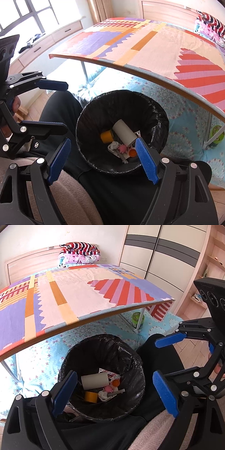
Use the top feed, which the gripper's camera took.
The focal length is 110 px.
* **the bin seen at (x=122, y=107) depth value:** 0.353 metres
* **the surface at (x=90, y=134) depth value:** 0.327 metres
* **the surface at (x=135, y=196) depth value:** 0.187 metres
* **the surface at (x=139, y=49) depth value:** 0.234 metres
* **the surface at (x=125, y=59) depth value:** 0.216 metres
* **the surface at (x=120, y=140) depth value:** 0.394 metres
